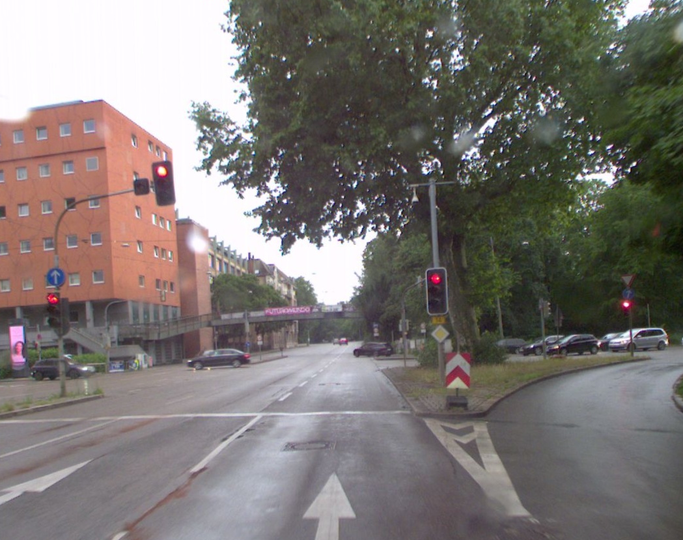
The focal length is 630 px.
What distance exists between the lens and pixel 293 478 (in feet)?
22.7

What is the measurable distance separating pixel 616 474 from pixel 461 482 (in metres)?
2.04

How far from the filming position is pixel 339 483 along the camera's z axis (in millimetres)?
6732

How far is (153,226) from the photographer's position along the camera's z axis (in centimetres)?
7639

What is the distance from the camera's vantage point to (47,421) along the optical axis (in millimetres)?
13756

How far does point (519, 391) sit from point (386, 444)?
32.6ft

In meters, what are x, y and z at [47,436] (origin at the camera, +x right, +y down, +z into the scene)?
(-5.33, 2.97, 10.95)

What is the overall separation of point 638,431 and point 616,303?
189 feet

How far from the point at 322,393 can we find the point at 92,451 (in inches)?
404

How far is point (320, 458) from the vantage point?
7.97 m

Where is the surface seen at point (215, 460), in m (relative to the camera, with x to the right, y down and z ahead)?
(-1.71, 2.51, 8.16)

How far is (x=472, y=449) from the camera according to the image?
9020 mm

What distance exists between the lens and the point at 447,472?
715 centimetres

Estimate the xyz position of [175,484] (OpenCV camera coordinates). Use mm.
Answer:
(-1855, 2354, 6733)

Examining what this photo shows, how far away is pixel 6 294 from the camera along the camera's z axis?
66.9 m

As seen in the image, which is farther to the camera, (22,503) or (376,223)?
(376,223)

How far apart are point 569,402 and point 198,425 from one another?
30.5ft

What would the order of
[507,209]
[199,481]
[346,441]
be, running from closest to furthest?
[199,481] → [346,441] → [507,209]

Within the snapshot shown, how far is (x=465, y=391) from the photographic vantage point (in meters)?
16.4

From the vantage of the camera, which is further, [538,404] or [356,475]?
[538,404]

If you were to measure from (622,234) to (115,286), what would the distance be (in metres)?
59.4

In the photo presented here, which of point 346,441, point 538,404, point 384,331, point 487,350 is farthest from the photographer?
point 384,331

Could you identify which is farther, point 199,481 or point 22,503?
point 199,481
